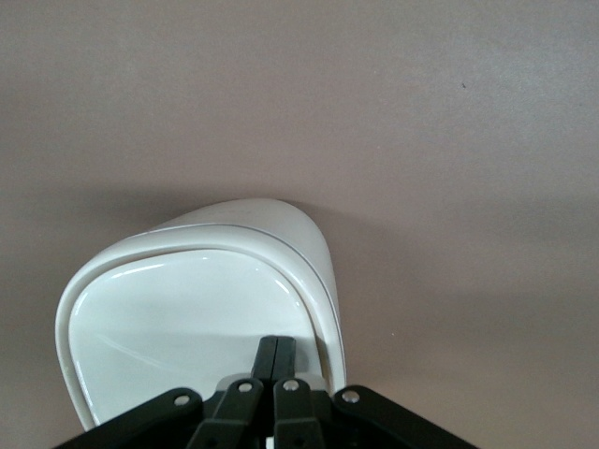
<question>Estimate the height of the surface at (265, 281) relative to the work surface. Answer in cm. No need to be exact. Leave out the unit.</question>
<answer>14</answer>
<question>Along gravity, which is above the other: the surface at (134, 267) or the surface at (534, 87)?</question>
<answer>surface at (134, 267)</answer>
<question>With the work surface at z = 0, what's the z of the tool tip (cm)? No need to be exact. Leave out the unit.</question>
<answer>13</answer>
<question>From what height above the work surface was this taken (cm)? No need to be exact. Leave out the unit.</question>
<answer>27</answer>
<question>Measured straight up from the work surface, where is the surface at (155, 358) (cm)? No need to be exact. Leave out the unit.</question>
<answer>13</answer>
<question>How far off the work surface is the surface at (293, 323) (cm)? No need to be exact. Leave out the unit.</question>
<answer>14</answer>
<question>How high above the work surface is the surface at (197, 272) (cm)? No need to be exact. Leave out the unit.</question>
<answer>14</answer>
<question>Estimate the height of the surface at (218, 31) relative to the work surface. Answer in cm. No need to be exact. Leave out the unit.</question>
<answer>0</answer>
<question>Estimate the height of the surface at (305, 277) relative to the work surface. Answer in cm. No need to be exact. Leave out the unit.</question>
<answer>13</answer>
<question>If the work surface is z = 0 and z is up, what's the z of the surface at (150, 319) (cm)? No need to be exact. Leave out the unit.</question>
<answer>13</answer>
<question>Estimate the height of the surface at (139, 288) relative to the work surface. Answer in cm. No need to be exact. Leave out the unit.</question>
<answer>14</answer>
